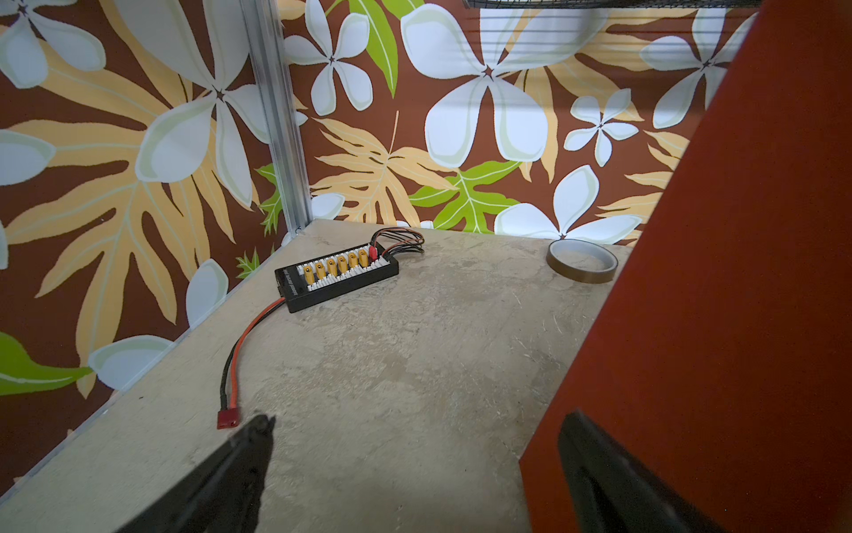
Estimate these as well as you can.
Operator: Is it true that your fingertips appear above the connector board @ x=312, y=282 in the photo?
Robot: No.
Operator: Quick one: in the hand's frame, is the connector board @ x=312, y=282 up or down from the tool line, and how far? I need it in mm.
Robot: You'd move 90 mm down.
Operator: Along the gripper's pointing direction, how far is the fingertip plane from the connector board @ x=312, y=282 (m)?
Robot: Something like 0.240 m.
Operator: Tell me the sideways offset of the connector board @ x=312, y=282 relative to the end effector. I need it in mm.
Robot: That's 130 mm to the left.
